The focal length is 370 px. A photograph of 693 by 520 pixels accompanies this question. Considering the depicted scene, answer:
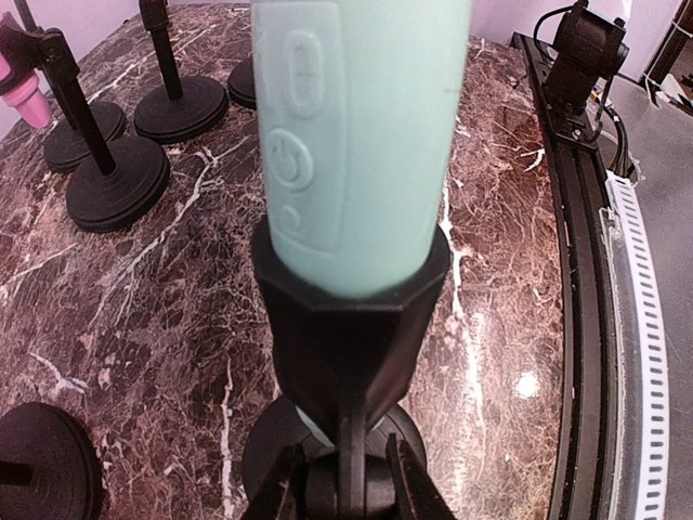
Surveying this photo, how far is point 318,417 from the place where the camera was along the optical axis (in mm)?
80

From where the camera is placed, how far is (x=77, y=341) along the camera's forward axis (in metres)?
0.236

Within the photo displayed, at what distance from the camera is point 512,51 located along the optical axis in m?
0.483

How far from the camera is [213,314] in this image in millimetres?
254

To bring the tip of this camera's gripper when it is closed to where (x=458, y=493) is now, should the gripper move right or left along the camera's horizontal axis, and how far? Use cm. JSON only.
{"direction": "right", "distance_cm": 7.5}

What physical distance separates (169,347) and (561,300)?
12.10 inches

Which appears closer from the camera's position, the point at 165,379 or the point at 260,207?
the point at 165,379

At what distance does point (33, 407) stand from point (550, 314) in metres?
0.405

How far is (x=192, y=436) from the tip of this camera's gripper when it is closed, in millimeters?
164

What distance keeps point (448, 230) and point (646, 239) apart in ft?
0.793

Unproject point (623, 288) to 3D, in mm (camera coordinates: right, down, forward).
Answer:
(265, 25, 274)

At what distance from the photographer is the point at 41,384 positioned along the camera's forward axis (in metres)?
0.215

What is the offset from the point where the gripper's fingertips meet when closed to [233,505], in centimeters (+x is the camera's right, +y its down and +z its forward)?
(-6.7, 9.7, 9.8)

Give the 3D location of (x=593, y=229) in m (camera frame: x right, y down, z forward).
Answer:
(0.256, -0.032, 0.309)

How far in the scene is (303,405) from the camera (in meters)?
0.082

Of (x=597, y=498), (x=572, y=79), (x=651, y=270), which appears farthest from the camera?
(x=572, y=79)

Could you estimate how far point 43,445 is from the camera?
0.587 ft

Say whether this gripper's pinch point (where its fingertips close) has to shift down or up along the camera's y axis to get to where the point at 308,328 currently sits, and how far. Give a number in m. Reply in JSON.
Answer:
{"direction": "up", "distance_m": 0.042}

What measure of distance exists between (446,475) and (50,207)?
0.422 m

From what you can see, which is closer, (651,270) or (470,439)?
(470,439)

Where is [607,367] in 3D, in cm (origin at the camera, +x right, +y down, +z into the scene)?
(22.0, 8.7, 23.9)

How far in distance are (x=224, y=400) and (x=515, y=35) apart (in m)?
0.701

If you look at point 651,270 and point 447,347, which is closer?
point 447,347

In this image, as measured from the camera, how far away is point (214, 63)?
42.2 centimetres

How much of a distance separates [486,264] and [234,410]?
21.8 centimetres

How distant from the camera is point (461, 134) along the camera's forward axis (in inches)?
14.29

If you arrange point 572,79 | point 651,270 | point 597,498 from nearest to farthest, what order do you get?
1. point 597,498
2. point 651,270
3. point 572,79
